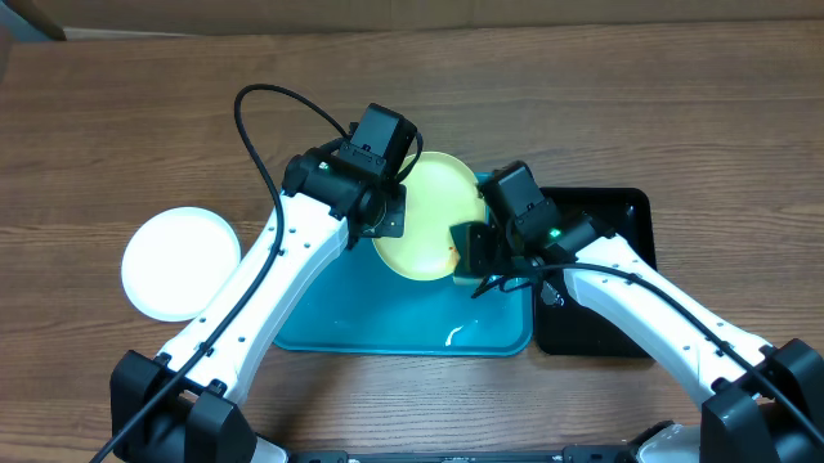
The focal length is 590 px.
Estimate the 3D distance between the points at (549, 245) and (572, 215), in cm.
4.6
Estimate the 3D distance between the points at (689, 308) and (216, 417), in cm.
37.5
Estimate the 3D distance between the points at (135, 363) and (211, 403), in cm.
6.4
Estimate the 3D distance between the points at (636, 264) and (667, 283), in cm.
3.3
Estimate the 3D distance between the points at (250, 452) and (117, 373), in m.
0.129
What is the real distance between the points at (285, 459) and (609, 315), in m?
0.402
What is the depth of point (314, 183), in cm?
51.3
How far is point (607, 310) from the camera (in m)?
0.543
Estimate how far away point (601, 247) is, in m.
0.555
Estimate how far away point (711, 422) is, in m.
0.423
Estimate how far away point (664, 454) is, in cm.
60.6
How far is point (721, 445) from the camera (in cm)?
42.8
